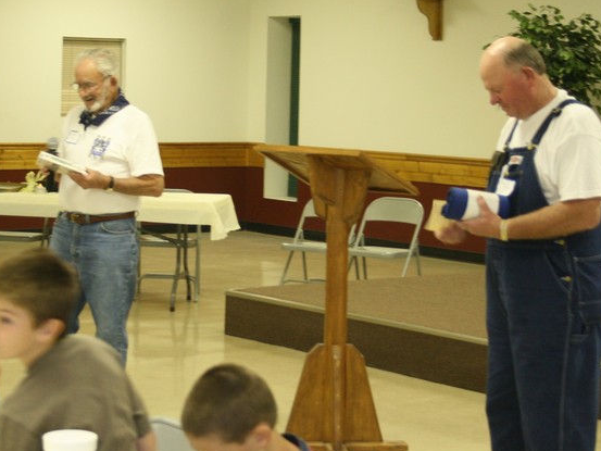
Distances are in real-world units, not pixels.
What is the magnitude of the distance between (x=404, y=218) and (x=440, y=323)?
2.07 metres

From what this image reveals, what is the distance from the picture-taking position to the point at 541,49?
10.3 meters

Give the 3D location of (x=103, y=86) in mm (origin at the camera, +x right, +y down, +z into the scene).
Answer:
(-823, -582, 5656)

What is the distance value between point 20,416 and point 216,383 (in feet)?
1.60

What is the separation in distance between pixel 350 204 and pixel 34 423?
2.69 meters

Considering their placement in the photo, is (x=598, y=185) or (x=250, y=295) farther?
(x=250, y=295)

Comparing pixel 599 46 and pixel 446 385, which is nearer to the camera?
pixel 446 385

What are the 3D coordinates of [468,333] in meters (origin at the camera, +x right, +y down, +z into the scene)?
(0.86, 0.55, 7.02)

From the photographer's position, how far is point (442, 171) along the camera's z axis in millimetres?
12047

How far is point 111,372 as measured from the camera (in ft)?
9.22

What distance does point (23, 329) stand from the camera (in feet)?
9.10

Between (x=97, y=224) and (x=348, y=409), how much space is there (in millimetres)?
1269

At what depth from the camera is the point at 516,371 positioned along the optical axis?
4.28 metres

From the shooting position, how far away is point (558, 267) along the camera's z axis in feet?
13.7

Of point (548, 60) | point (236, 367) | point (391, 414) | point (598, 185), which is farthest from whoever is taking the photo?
point (548, 60)

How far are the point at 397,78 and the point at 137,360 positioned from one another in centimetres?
577

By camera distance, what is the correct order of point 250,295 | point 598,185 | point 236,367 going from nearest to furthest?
point 236,367 < point 598,185 < point 250,295

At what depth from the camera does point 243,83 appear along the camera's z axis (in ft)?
46.2

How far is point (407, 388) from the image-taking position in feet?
22.8

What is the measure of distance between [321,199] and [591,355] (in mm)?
1434

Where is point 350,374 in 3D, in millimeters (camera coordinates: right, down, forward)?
(198, 591, 5449)

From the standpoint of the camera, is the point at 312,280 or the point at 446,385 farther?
the point at 312,280

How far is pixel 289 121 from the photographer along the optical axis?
1413 centimetres
